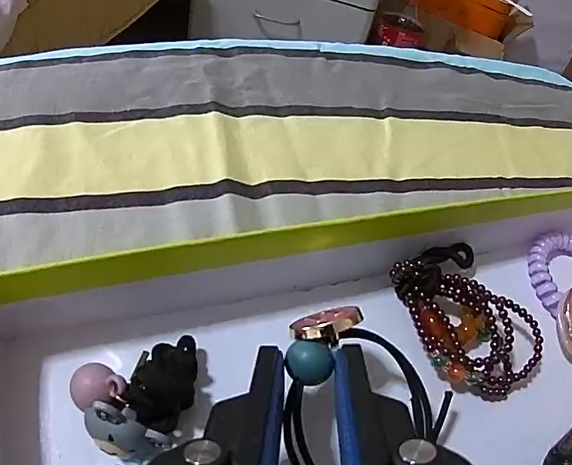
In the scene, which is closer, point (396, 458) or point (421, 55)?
point (396, 458)

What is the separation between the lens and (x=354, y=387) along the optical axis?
0.097 m

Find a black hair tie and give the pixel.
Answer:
(407, 371)

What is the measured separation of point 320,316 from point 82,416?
2.99 inches

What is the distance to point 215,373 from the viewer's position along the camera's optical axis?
0.137m

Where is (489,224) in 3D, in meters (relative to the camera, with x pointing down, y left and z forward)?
(-0.003, -0.080, 0.174)

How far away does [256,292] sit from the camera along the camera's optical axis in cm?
15.1

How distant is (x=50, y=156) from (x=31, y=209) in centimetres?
2.9

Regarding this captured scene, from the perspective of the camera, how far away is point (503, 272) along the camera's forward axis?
184 millimetres

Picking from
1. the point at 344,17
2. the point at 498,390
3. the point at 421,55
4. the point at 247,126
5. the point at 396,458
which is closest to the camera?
the point at 396,458

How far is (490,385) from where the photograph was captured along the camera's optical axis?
146 millimetres

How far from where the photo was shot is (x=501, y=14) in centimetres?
97.9

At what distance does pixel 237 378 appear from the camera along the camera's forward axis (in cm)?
13.8

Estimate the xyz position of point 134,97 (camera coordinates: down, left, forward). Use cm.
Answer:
(-6.4, 7.3, 21.3)

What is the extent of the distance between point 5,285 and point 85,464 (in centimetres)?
5.4

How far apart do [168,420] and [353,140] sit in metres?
0.155

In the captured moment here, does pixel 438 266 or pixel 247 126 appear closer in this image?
pixel 438 266

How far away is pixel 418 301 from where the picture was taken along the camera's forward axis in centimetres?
15.8

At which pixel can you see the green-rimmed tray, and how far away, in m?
(237, 247), 0.135 m
